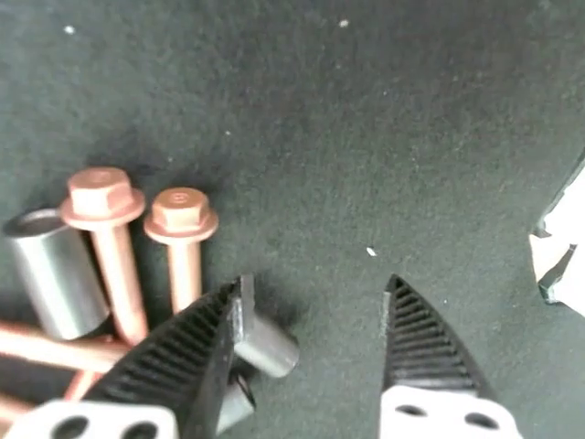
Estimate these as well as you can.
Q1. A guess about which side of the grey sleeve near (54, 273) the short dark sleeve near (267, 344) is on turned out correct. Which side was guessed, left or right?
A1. right

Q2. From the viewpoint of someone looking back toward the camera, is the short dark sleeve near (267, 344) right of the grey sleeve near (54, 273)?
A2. no

